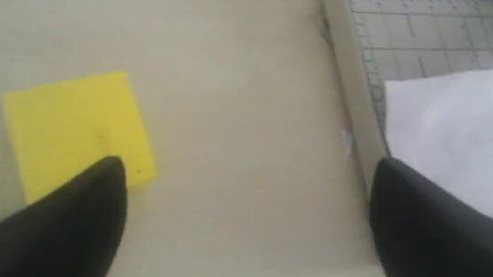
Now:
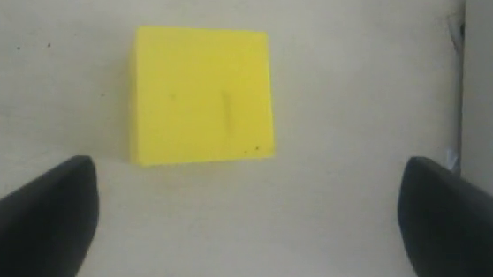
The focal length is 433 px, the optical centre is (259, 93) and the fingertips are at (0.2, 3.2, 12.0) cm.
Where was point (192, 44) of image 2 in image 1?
[57, 97]
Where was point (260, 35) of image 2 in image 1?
[120, 73]
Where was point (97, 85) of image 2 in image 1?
out of view
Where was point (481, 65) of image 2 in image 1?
[345, 50]
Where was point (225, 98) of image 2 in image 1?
[99, 134]
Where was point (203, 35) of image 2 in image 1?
[66, 86]
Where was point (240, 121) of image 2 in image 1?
[117, 151]
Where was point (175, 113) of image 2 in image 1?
[53, 159]
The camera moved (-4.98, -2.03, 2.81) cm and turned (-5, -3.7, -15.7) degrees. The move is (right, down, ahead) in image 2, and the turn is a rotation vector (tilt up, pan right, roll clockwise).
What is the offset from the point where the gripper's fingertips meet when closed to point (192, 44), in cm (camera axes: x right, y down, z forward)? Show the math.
In image 1: (57, 97)
Lens distortion: small
Without the rotation = (57, 97) rotated by (5, 3.7, 15.7) degrees = (100, 10)
Disparity in x = 100 − 192 = -92 px
Pixels from centre = 100 − 259 = -159 px
Depth = (focal length × move right − pixels from centre × move ahead) ÷ disparity = (433 × (-4.98) − (-159) × 2.81) ÷ (-92) = (-2156.34 − (-446.79)) ÷ (-92) = -1709.55 ÷ (-92) = 18.6 cm
Right of the camera = (x − centre x) × depth ÷ focal length = (192 − 259) × 18.6 ÷ 433 = -2.9 cm
Down from the camera = (y − centre y) × depth ÷ focal length = (44 − 93) × 18.6 ÷ 433 = -2.1 cm
From the fingertips = (right, down, depth) − fingertips = (-2.9, -2.1, 18.6) − (0.2, 3.2, 12.0) = (-3.1, -5.3, 6.6) cm
If I closed now, would that point be between the fingertips? no
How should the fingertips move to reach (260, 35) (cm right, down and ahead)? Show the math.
In image 1: (120, 73)
Lens distortion: small
Without the rotation = (120, 73) rotated by (5, 3.7, 15.7) degrees = (164, 3)
Disparity in x = 164 − 260 = -96 px
Pixels from centre = 164 − 259 = -95 px
Depth = (focal length × move right − pixels from centre × move ahead) ÷ disparity = (433 × (-4.98) − (-95) × 2.81) ÷ (-96) = (-2156.34 − (-266.95)) ÷ (-96) = -1889.39 ÷ (-96) = 19.7 cm
Right of the camera = (x − centre x) × depth ÷ focal length = (260 − 259) × 19.7 ÷ 433 = 0.0 cm
Down from the camera = (y − centre y) × depth ÷ focal length = (35 − 93) × 19.7 ÷ 433 = -2.6 cm
From the fingertips = (right, down, depth) − fingertips = (0.0, -2.6, 19.7) − (0.2, 3.2, 12.0) = (-0.2, -5.8, 7.7) cm
If I closed now, would that point be between the fingertips? no
